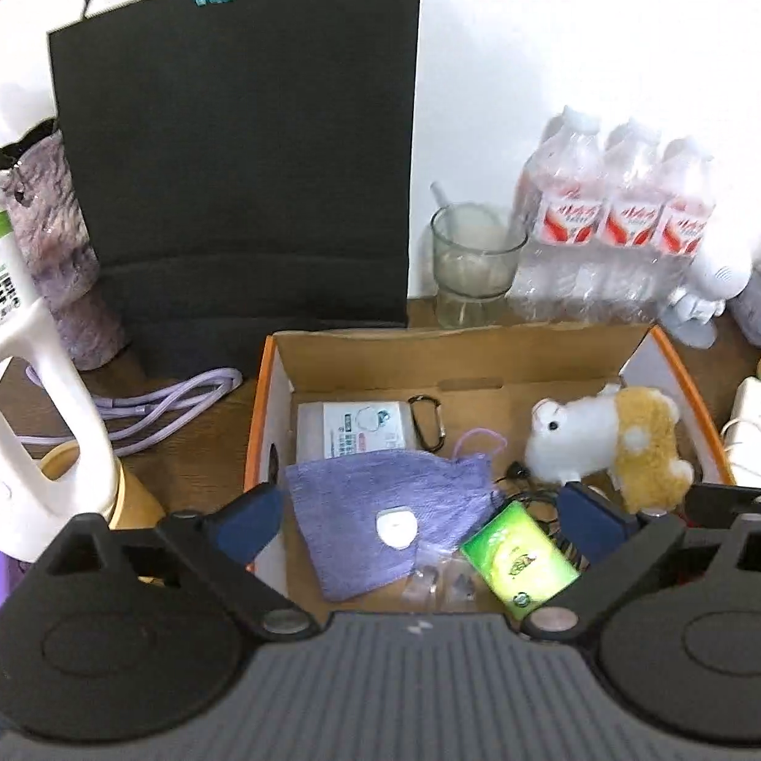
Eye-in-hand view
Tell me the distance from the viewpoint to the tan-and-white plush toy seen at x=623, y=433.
29.9 cm
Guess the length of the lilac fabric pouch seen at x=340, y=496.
13.1 cm
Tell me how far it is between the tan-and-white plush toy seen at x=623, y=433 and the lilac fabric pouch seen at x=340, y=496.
19.8 cm
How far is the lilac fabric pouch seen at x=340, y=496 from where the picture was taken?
28.4 cm
